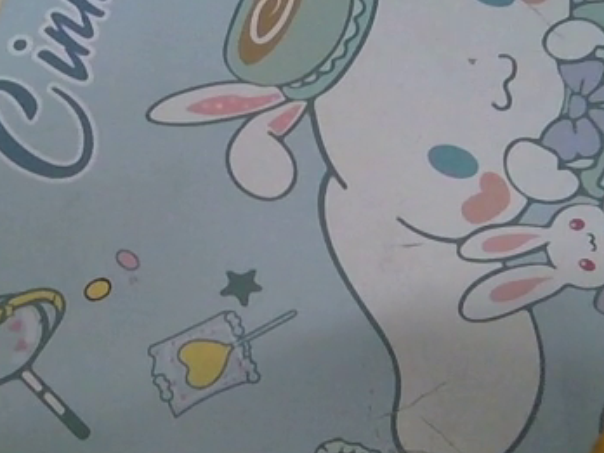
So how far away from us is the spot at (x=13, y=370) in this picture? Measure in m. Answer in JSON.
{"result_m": 0.097}
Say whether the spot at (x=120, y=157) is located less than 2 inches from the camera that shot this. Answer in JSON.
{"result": false}
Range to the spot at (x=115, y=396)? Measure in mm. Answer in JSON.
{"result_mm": 98}
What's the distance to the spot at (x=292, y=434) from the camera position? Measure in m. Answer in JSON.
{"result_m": 0.099}
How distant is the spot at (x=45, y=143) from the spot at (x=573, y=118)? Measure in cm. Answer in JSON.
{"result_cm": 8.8}
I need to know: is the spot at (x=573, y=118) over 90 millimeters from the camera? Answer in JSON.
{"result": true}
